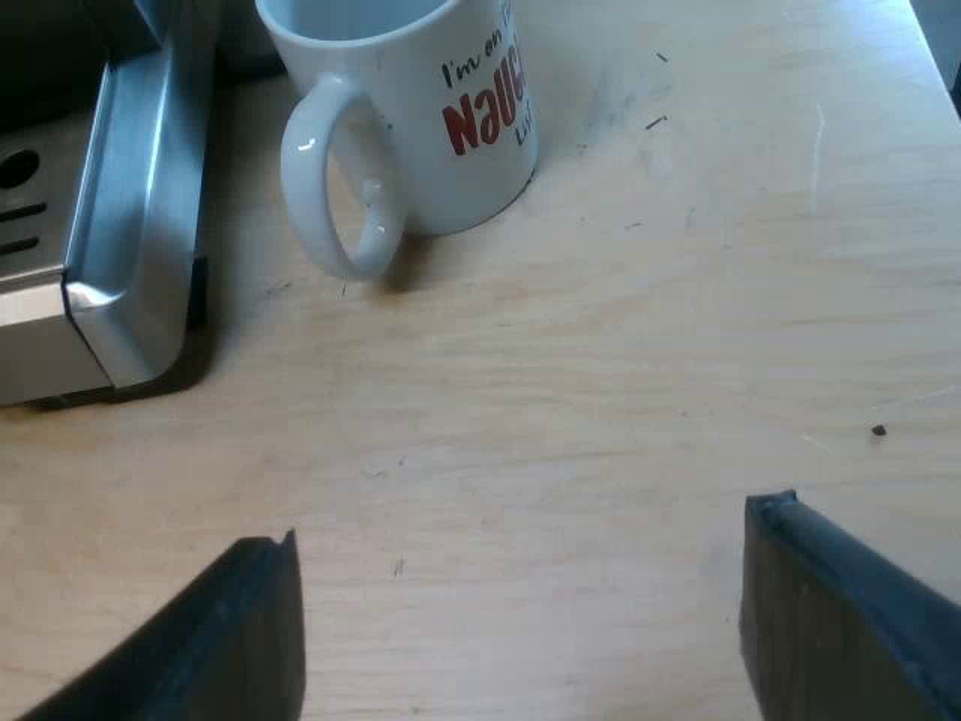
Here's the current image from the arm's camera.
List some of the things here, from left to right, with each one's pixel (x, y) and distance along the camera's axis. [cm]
silver coffee machine: [105, 105]; 35.3 cm
white mug: [427, 108]; 30.5 cm

